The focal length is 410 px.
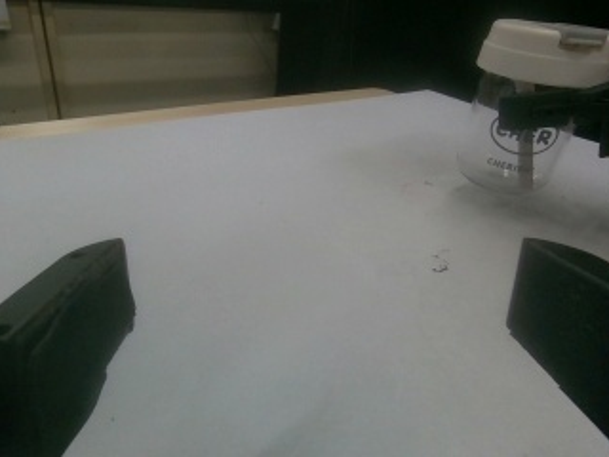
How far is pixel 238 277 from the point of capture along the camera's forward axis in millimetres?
229

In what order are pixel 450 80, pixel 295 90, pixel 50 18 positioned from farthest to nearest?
1. pixel 295 90
2. pixel 50 18
3. pixel 450 80

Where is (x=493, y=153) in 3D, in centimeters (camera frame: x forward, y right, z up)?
(31.4, 13.9, 5.6)

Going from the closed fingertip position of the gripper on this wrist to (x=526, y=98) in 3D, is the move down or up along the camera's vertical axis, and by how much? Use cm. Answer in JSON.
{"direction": "up", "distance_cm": 9.1}

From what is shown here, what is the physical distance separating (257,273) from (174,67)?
152.5 centimetres

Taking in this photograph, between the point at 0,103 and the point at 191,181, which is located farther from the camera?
the point at 0,103

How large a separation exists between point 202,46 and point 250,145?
1.373 metres

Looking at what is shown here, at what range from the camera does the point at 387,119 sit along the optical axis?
1.715 feet

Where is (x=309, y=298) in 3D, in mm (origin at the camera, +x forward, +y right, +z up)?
(224, 2, -37)

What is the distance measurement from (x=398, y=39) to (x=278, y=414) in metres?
1.177

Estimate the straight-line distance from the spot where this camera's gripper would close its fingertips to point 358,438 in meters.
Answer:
0.088

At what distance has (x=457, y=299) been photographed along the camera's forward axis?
240 millimetres

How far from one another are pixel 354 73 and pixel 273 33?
0.563m

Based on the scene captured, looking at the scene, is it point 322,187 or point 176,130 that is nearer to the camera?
point 322,187

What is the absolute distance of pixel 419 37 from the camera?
106.0 centimetres

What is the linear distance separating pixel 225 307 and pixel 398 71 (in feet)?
3.622

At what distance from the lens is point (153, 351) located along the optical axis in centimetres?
17.9

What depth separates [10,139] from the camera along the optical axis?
1.095ft

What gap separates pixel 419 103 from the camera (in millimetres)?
610

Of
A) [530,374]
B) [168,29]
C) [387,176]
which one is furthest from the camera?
[168,29]

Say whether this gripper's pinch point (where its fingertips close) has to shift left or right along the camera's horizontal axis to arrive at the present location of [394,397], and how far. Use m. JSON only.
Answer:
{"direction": "right", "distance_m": 0.036}

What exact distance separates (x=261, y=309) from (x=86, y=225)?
0.129 metres

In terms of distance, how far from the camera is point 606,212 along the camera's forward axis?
37.1cm

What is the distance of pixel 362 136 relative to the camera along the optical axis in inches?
18.14

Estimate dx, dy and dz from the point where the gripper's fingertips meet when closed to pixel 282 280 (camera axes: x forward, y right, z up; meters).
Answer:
(0.119, -0.015, -0.022)

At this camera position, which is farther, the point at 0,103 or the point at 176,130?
the point at 0,103

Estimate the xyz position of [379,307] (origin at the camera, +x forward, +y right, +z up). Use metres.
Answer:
(0.225, 0.040, -0.042)
